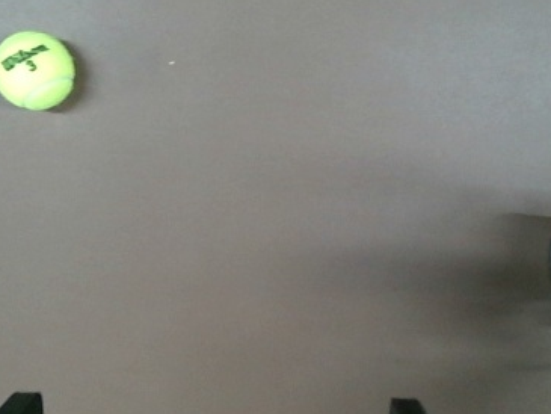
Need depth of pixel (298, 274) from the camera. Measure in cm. 61.5
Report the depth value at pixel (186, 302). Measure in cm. 60.7
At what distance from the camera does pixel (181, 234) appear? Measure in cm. 59.2
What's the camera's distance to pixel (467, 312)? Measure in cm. 64.7
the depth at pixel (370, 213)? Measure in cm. 61.2
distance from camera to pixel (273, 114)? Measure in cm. 58.0
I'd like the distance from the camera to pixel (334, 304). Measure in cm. 62.7
